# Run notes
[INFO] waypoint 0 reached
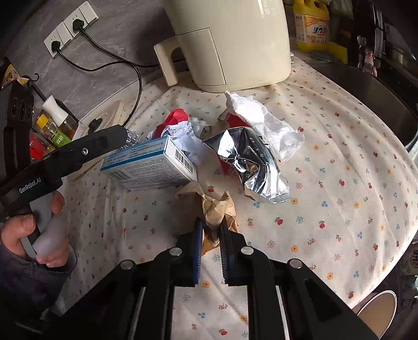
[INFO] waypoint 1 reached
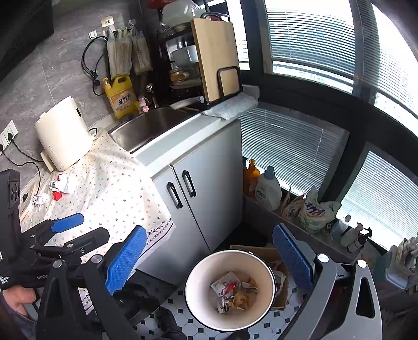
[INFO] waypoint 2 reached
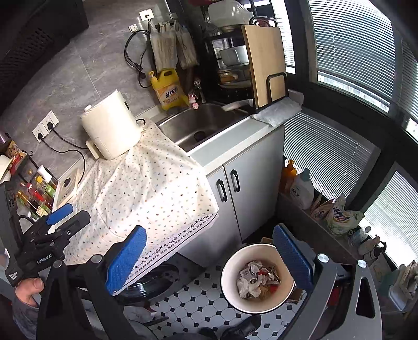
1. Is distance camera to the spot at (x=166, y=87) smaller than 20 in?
No
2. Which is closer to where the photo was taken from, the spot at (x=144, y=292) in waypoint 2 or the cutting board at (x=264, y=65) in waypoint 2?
The cutting board at (x=264, y=65) in waypoint 2
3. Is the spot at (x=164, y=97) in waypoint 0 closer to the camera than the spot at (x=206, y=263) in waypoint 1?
Yes
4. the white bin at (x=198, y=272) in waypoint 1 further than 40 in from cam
No
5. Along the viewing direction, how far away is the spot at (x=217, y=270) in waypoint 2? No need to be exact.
42 in
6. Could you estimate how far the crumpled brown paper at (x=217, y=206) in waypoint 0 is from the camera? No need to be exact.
4 in
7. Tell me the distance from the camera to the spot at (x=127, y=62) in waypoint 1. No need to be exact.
22 in
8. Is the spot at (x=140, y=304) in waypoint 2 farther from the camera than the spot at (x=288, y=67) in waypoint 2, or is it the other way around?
The spot at (x=140, y=304) in waypoint 2
